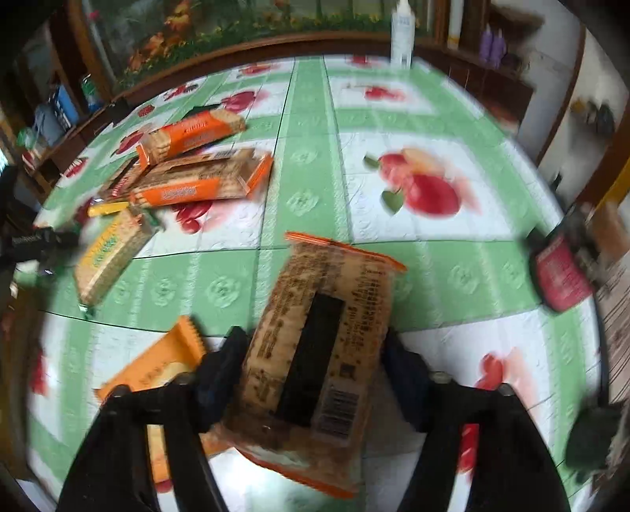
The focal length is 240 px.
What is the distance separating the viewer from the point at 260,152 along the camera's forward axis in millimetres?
184

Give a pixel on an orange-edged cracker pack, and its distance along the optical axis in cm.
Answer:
(319, 346), 9.2 cm

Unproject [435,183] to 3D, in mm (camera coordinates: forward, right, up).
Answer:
(175, 102, 69)

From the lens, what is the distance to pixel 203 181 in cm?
15.2

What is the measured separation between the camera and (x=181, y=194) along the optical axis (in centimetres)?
15.8

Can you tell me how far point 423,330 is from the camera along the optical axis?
0.122 m

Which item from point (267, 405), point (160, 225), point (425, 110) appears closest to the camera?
point (267, 405)

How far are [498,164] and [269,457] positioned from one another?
0.308 metres

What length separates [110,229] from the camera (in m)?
0.156

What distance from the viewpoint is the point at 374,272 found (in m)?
0.112

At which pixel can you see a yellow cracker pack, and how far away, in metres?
(110, 256), 0.143 metres

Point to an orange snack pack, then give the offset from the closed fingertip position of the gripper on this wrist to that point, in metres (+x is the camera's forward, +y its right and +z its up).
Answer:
(157, 374), offset (-0.028, -0.084, -0.022)

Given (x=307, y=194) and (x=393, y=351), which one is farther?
(x=307, y=194)

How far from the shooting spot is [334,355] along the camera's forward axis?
9.1 cm

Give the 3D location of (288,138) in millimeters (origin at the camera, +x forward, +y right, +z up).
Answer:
(216, -23, 126)

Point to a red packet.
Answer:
[559,275]

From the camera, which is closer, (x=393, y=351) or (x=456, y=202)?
(x=393, y=351)

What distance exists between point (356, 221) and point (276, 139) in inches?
5.12

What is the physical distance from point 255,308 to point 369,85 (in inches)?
13.89

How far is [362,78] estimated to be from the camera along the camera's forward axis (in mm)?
300

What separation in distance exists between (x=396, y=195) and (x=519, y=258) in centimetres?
11.3
